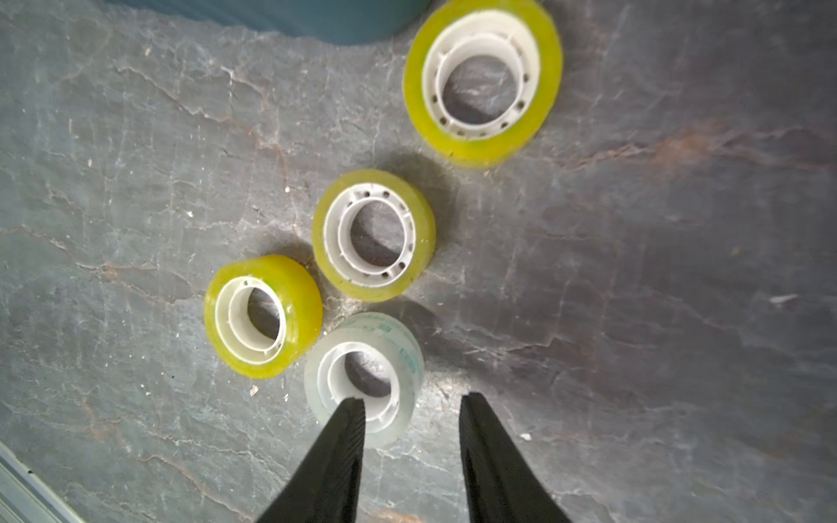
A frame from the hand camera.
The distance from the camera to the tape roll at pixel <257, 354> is 0.128 m.
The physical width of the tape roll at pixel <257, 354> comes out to 0.052 m.
